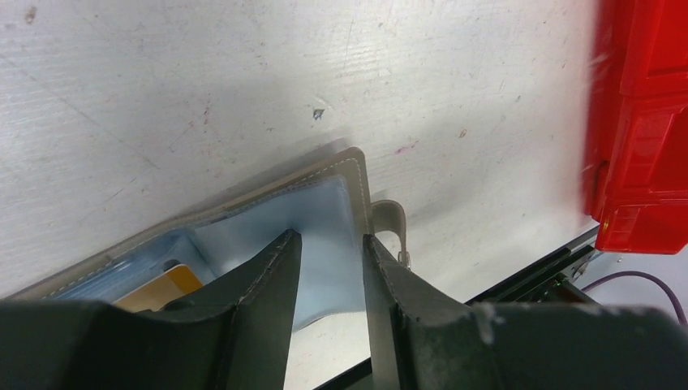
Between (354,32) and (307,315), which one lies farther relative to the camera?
(307,315)

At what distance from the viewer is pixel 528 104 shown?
0.21 metres

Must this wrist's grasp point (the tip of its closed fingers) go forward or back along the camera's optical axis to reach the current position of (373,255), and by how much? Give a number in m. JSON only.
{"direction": "back", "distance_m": 0.037}

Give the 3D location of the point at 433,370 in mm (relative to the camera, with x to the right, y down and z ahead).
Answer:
(12, 23, 47)

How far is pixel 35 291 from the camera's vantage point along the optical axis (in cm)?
11.7

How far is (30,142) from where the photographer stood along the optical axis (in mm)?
95

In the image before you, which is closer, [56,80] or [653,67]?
[56,80]

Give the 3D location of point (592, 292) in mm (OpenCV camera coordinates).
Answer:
(458, 170, 634)

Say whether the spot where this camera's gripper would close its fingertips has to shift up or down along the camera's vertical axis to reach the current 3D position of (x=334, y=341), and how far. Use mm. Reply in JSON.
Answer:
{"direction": "down", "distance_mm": 83}

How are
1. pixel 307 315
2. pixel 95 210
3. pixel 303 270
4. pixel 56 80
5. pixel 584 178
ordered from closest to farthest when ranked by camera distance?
pixel 56 80 → pixel 95 210 → pixel 303 270 → pixel 307 315 → pixel 584 178

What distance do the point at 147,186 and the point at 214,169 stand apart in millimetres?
23

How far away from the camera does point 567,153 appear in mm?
280

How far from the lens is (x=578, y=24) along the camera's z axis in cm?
19.6

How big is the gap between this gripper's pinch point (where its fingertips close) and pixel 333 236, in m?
0.01

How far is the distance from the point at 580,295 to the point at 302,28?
451 millimetres

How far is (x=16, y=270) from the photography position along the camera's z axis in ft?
0.36

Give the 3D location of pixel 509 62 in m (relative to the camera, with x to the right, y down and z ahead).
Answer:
(0.088, -0.071, 0.182)

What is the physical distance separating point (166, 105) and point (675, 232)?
465 millimetres

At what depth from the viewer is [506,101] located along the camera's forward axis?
19.9 cm

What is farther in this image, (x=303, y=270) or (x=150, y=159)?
(x=303, y=270)

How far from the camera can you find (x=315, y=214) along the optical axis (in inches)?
5.86

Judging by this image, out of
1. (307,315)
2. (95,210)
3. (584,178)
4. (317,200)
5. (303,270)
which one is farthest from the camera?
(584,178)

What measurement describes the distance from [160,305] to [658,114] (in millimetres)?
292

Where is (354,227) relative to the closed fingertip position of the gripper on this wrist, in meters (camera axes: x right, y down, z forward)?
(0.011, -0.003, 0.018)

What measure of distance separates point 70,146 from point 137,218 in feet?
0.10

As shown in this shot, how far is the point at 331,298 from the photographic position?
189 millimetres

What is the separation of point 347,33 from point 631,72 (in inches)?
7.10
